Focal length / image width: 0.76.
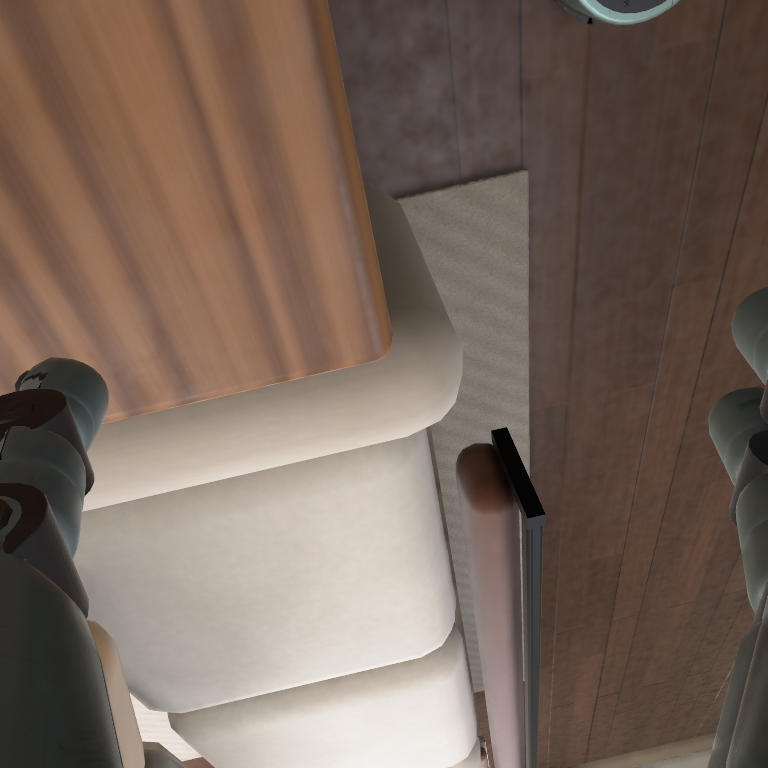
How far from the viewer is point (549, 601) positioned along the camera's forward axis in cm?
248.2

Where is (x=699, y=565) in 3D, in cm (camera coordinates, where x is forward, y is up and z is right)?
(248.2, -75.8, 131.8)

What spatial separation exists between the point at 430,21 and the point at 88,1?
873mm

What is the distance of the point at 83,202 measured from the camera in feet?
1.272

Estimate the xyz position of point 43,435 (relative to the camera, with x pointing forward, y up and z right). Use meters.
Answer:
(0.102, -0.009, -0.058)

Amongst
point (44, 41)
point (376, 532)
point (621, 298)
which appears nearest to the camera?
point (44, 41)

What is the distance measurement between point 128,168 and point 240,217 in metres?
0.075

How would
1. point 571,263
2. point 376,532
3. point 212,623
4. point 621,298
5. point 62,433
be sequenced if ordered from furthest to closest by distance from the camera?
1. point 621,298
2. point 571,263
3. point 212,623
4. point 376,532
5. point 62,433

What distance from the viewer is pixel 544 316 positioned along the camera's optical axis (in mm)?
1503

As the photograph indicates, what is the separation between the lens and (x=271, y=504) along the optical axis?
92.0 centimetres

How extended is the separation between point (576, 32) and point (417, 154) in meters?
0.355

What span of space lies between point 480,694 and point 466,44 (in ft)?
9.629

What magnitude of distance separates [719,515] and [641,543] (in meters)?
0.304

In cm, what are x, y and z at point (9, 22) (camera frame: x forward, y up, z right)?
(32.1, 19.5, -20.2)

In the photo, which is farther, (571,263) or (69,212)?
(571,263)

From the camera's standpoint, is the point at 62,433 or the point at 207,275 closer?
the point at 62,433

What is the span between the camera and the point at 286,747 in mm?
1553

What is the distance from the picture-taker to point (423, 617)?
123.5 cm

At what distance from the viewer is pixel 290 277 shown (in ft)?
1.464

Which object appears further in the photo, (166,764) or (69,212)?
(166,764)

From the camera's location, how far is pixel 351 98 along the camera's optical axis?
1.102 m

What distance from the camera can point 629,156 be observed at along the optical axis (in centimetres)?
126.1

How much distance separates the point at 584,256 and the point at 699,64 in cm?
42.9
